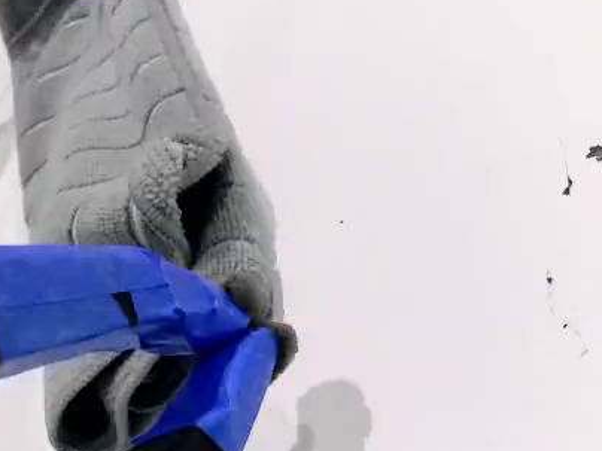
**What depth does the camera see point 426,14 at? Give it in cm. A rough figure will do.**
17

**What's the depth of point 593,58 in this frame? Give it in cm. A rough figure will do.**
14

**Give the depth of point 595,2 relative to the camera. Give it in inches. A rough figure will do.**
6

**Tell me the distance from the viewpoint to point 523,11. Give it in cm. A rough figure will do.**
15

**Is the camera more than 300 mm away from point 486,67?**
Nope

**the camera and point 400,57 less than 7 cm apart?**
Nope

